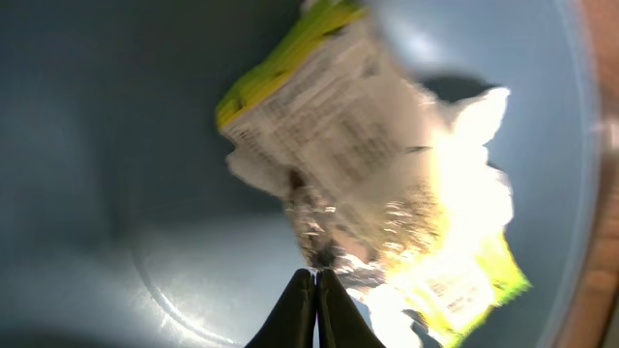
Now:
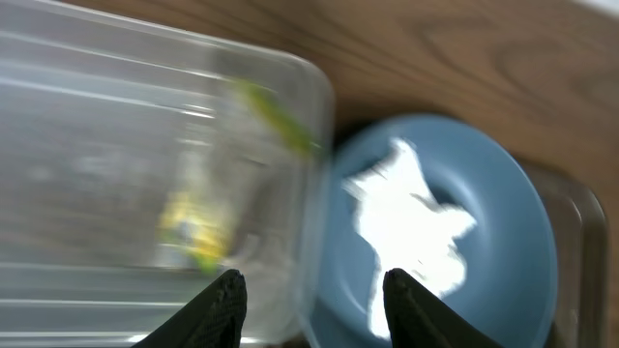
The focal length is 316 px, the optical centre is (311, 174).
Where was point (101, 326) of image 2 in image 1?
out of view
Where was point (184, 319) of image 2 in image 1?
on the gripper
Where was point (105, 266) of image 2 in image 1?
out of view
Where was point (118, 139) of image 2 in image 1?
out of view
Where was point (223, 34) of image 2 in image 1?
out of view
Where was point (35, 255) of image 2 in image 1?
out of view
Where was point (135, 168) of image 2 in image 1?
out of view
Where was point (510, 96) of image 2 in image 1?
out of view
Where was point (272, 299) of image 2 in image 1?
out of view
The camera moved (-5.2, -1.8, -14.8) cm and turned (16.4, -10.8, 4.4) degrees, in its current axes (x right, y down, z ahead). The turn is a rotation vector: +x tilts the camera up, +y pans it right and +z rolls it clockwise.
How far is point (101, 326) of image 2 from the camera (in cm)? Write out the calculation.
Same point in image 1: out of view, so can't triangulate
Estimated depth ≈ 20.0 cm
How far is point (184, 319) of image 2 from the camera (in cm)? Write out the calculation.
Same point in image 1: it moves with the camera, so can't triangulate
Estimated depth ≈ 6.3 cm
